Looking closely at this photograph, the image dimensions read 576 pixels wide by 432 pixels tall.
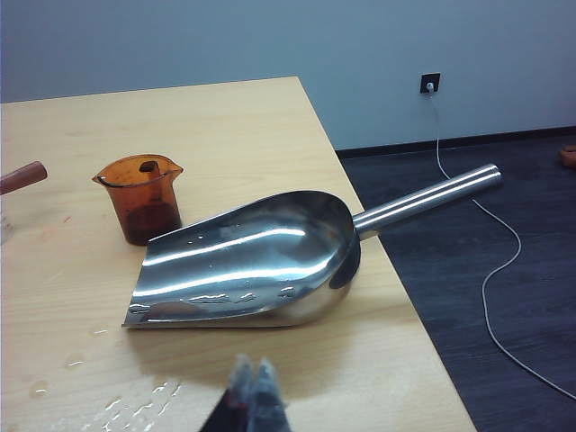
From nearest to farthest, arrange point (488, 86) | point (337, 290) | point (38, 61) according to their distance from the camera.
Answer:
1. point (337, 290)
2. point (38, 61)
3. point (488, 86)

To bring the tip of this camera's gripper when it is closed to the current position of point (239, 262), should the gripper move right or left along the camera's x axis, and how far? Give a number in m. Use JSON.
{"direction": "left", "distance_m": 0.030}

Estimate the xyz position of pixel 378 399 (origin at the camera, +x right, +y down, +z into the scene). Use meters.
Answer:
(0.048, 0.103, 0.229)

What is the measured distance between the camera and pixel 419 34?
70.57 inches

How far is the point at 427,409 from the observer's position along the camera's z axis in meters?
0.223

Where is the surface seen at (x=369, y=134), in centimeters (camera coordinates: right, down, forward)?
(38.1, -40.0, 204.4)

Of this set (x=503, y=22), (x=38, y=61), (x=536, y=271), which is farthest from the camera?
(x=503, y=22)

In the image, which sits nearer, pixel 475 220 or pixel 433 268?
pixel 433 268

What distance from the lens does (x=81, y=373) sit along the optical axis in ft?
0.831

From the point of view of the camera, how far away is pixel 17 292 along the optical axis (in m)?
0.317

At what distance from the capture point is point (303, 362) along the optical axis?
251 mm

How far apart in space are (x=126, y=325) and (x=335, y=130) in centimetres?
181.2

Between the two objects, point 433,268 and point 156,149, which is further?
point 433,268

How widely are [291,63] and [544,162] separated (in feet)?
4.286

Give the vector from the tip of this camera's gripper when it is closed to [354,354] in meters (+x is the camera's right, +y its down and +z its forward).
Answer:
(0.047, 0.049, 0.159)

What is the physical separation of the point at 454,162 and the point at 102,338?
2.023 m

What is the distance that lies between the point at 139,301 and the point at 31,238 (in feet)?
0.531

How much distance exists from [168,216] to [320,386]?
0.650ft

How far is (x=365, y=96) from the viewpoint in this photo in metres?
1.921

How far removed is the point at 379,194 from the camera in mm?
1836

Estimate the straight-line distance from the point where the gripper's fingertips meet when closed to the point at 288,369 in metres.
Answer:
0.162

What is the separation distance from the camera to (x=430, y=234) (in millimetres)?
1582

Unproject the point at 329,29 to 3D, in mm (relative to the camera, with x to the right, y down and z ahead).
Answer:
(153, -774, 1715)

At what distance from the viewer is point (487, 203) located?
1.729 metres

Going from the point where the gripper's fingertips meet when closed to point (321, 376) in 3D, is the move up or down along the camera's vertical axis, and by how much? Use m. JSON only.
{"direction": "down", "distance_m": 0.059}

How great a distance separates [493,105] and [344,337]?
2123mm

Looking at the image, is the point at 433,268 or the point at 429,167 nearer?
the point at 433,268
